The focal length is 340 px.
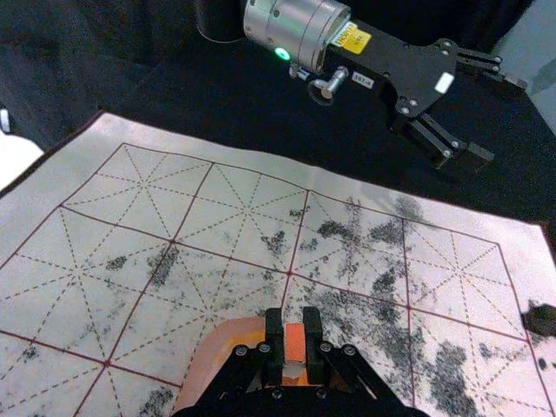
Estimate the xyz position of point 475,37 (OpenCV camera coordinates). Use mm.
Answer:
(429, -367, 727)

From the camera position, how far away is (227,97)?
0.438 meters

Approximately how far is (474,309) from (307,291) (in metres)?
0.143

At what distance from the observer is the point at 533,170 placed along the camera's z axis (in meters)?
0.441

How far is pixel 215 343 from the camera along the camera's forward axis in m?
0.220

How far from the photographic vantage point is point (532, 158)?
46.1 centimetres

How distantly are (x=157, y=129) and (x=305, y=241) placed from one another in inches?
8.10

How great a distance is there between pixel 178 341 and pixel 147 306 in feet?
0.114

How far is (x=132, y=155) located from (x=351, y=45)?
0.228 meters

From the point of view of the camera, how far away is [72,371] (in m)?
0.206

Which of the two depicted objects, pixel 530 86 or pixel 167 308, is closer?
pixel 167 308

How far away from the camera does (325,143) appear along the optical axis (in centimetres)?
40.3

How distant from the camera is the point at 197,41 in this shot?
0.540m

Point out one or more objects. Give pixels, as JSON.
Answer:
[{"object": "small orange-ended block", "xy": [294, 341]}]

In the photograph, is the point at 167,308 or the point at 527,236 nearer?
the point at 167,308

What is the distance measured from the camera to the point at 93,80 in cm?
82.0

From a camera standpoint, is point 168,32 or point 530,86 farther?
point 168,32

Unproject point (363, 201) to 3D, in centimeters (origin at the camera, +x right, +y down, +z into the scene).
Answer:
(8.9, -0.7, 34.7)
